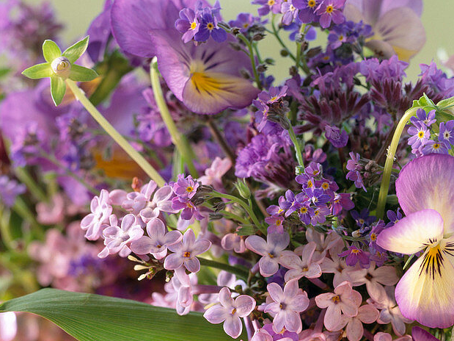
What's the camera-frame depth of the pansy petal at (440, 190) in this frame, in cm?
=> about 37.1 centimetres
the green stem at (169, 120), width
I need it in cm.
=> about 0.3 centimetres
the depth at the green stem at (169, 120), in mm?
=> about 424 millimetres
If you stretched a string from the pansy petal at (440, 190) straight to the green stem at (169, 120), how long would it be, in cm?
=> about 10.3 centimetres
